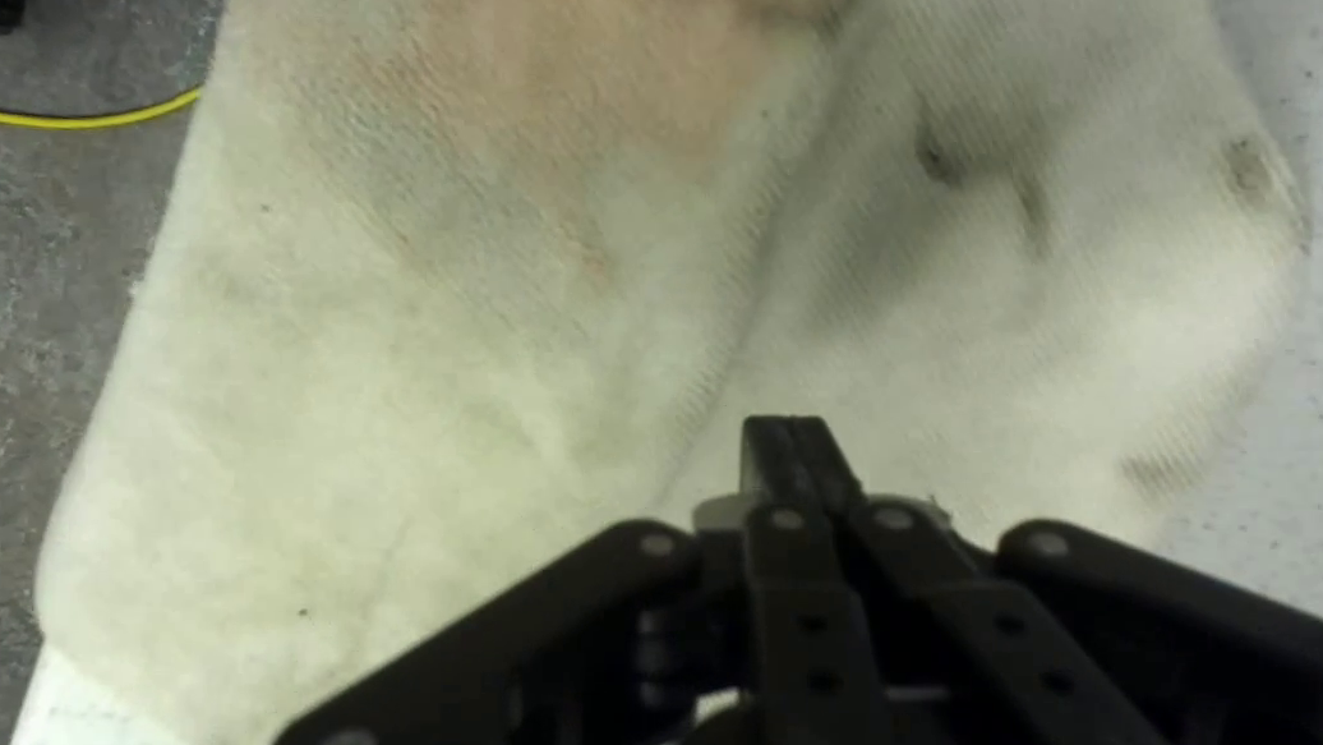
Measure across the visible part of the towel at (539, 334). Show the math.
Physical size ≈ 25.4 cm
Edges: (123, 334), (1276, 334)
Size in pixels = 1276 - 123 = 1153 px
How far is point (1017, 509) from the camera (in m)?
0.231
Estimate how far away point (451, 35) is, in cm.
17.3
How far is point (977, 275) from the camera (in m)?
0.205
